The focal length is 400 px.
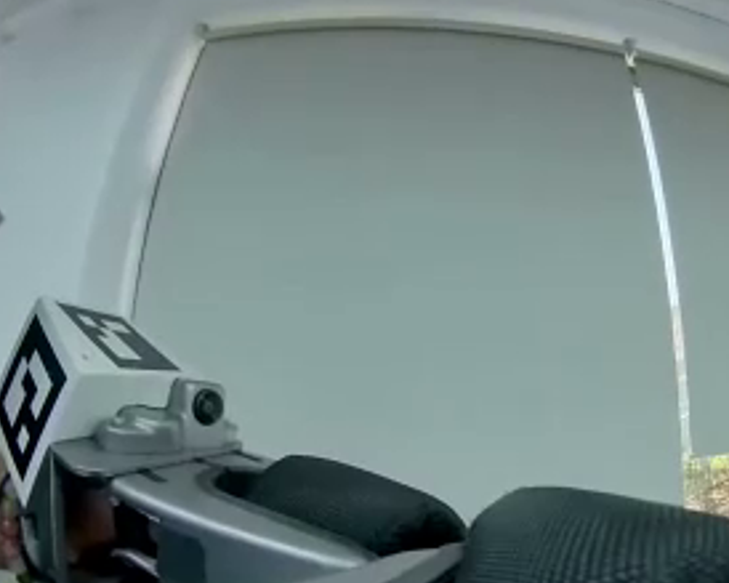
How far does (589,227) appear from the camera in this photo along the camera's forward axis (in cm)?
125.0

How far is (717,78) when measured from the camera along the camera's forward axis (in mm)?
1393

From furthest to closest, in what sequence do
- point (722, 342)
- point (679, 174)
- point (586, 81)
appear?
point (586, 81)
point (679, 174)
point (722, 342)

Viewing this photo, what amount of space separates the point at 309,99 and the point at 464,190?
0.70 m

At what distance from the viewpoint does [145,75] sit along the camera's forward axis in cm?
142.7

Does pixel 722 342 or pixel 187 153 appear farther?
pixel 187 153

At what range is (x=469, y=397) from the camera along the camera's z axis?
3.742 ft

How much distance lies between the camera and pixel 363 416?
1.17 m

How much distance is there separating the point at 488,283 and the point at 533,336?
0.22 meters

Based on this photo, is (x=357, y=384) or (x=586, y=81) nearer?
(x=357, y=384)

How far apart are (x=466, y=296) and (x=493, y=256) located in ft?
0.54

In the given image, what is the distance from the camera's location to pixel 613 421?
1.05m

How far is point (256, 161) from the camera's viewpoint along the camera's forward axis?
1.48 meters

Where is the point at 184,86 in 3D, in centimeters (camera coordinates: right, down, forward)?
(-77.7, -85.0, 165.0)

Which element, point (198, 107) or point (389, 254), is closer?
point (389, 254)

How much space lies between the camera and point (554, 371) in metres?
1.13

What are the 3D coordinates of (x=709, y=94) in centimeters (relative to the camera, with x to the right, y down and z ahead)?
(153.9, -102.0, 138.2)

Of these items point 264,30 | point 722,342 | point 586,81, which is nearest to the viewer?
point 722,342

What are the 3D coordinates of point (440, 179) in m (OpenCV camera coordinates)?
(0.247, -0.389, 1.366)

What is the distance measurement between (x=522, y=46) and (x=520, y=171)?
0.66 meters

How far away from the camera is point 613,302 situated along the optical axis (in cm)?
116.2

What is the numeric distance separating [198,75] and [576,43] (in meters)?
1.60

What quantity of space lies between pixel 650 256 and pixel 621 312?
261 mm
